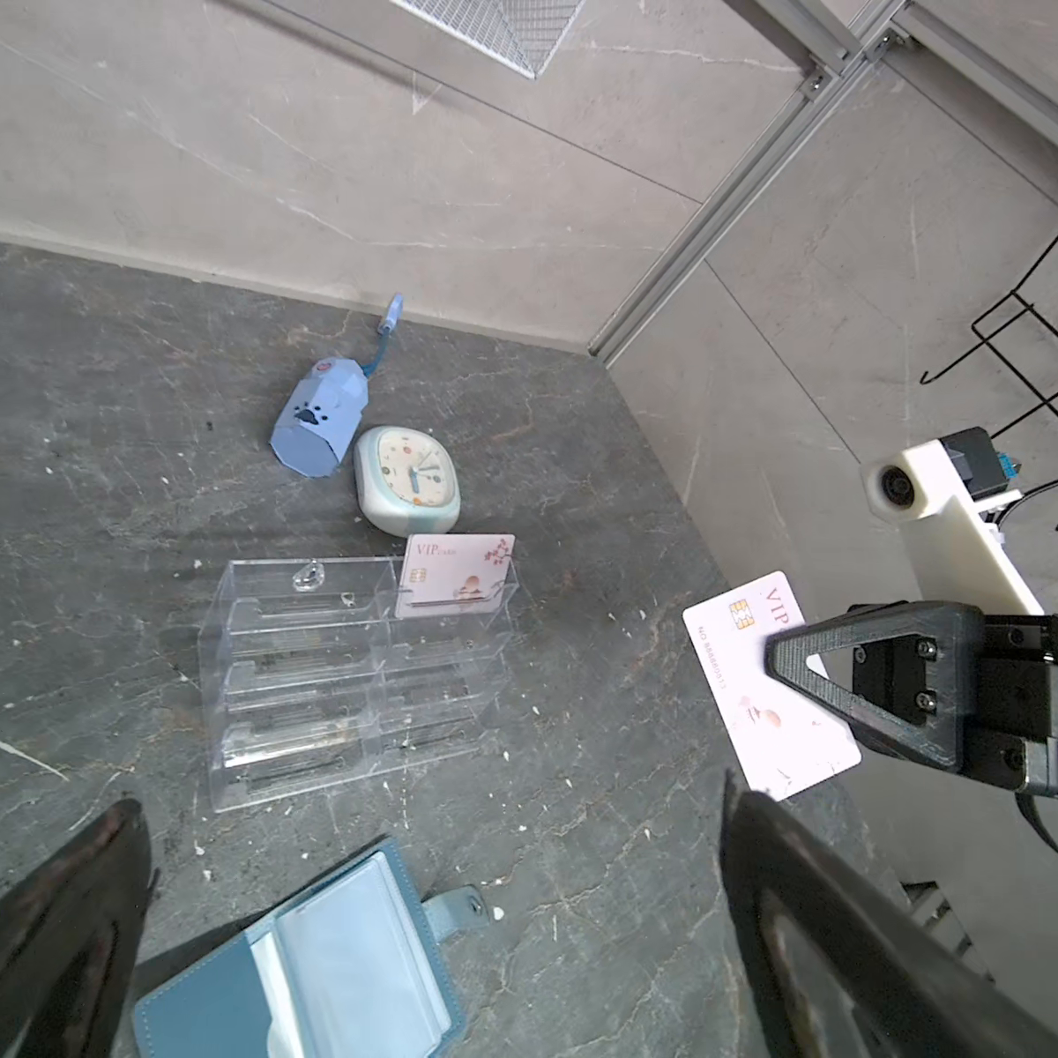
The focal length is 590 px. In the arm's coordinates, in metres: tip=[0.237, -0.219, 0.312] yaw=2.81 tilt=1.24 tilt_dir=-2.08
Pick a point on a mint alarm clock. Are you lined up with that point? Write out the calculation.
Mint alarm clock: at (406, 475)
Spot straight below the gripper: (167, 996)
Gap right in the picture ≈ 0.102 m
Gap up in the picture ≈ 0.344 m
Picture right, in the arm's axes = (cos(yaw), sin(yaw)) = (cos(2.81), sin(2.81)) = (-0.946, 0.326)
Picture up, in the arm's axes = (-sin(yaw), cos(yaw)) = (-0.326, -0.946)
Move = gap right × picture right + gap up × picture up = 0.102 × (-0.946, 0.326) + 0.344 × (-0.326, -0.946) = (-0.209, -0.292) m
Goal = tip + move = (0.237, -0.219) + (-0.209, -0.292) = (0.028, -0.511) m
Length of the move = √((-0.209)² + (-0.292)²) = 0.359 m
Lined up (within 0.02 m)? 0.359 ≥ 0.02, so no
